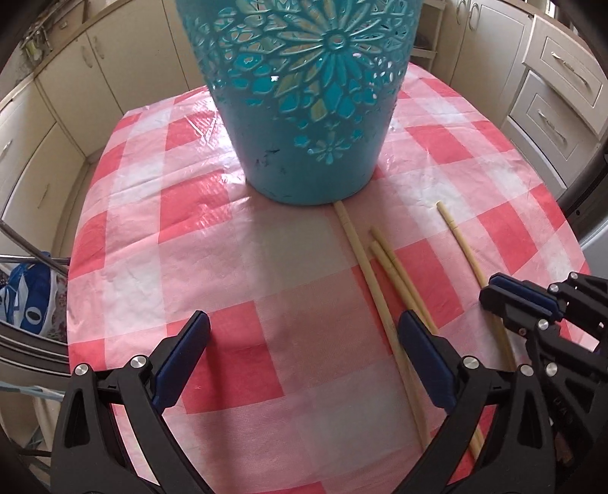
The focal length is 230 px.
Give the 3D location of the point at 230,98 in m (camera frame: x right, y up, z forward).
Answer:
(-0.032, 0.067, 0.086)

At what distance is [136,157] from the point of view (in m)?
0.187

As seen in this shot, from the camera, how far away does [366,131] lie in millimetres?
105

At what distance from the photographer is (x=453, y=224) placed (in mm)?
143

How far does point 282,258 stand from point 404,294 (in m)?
0.073

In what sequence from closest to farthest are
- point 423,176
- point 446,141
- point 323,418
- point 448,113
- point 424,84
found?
point 323,418, point 423,176, point 446,141, point 448,113, point 424,84

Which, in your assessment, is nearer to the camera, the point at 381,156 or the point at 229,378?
the point at 229,378

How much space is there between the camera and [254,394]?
0.330ft

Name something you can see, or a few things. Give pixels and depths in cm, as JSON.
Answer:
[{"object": "checked tablecloth", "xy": [213, 243], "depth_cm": 14.1}]

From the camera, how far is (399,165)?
0.169 metres

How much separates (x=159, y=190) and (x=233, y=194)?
2.78 inches

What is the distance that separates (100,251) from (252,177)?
0.464 ft

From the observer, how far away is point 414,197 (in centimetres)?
15.4

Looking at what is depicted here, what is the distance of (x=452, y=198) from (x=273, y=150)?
0.139 metres

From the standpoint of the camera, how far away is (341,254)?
0.136m

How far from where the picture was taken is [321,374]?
0.105 meters

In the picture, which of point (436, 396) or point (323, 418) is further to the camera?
point (323, 418)

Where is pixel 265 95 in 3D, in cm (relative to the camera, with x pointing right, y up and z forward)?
(-1.5, 6.2, 8.0)
